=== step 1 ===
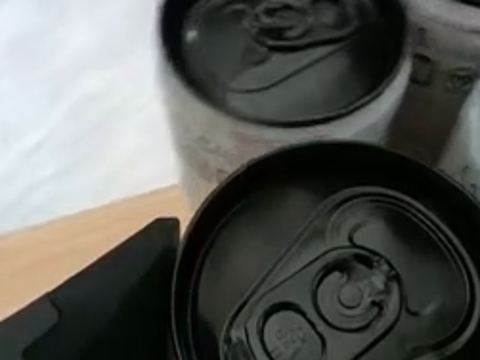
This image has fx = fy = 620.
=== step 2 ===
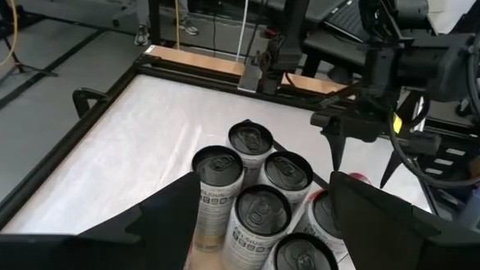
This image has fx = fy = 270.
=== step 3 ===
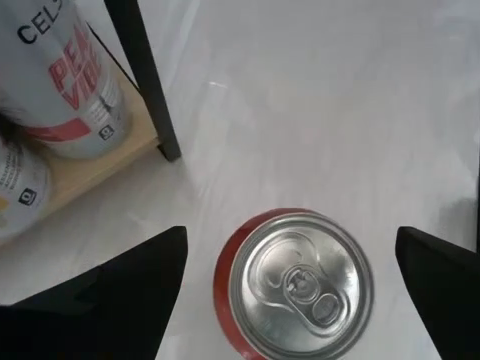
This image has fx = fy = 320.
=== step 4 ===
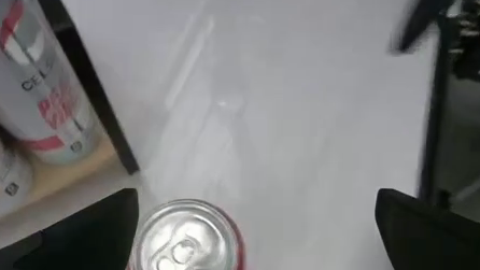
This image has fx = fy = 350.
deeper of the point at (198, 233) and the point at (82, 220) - The point at (198, 233).
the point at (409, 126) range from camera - 367 mm.
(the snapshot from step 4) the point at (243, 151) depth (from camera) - 340 mm.
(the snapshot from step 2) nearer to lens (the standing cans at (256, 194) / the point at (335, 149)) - The standing cans at (256, 194).
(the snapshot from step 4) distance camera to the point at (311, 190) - 326 mm.
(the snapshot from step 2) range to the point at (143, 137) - 555 mm.
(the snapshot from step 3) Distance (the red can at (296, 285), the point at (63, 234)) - 191 mm.
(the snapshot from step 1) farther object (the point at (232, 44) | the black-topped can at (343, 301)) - The point at (232, 44).
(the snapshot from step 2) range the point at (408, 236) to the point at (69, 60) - 2587 mm.
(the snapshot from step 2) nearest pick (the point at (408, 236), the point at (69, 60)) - The point at (408, 236).
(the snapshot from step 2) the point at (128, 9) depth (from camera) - 2895 mm.
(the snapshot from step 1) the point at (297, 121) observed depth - 117 mm.
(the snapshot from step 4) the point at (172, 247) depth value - 171 mm.
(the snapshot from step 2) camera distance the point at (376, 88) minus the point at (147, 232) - 299 mm.
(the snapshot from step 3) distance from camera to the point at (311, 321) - 108 mm.
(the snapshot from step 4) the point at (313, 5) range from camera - 442 mm.
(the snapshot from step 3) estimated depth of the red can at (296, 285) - 111 mm.
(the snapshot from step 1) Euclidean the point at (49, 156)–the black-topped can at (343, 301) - 285 mm.
